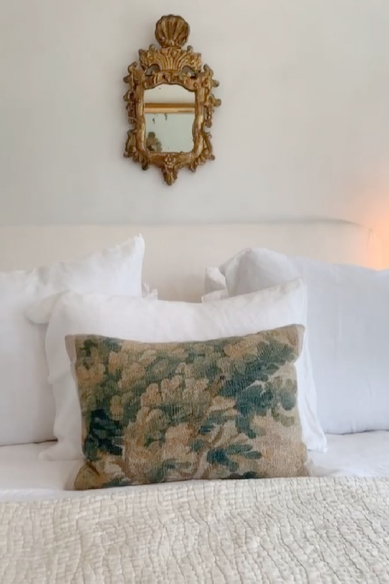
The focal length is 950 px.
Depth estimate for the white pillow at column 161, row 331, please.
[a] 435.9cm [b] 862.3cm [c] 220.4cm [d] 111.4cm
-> c
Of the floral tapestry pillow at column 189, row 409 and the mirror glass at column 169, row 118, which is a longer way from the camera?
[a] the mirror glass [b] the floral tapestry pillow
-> a
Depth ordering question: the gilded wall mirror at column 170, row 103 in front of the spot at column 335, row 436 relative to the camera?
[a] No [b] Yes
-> a
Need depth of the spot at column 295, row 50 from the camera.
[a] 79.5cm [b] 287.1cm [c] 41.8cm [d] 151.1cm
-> b
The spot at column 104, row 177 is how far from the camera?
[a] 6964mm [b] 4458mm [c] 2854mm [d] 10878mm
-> c
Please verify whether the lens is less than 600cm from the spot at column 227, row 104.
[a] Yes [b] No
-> a
